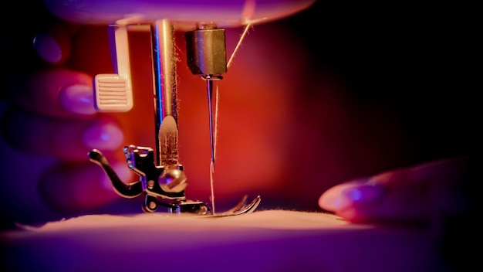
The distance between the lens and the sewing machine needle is 198 mm.
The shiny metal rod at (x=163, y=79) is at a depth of 187 mm.
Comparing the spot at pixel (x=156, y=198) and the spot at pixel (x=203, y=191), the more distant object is the spot at pixel (x=203, y=191).
